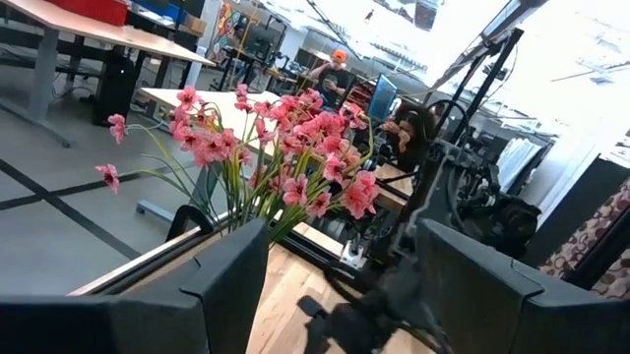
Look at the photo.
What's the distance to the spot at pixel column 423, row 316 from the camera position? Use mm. 370 mm
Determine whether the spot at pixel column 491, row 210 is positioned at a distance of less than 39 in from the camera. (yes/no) no
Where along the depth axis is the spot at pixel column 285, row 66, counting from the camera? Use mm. 4988 mm
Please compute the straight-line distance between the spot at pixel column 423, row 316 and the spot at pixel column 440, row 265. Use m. 0.326 m
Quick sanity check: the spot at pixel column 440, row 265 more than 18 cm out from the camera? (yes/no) no
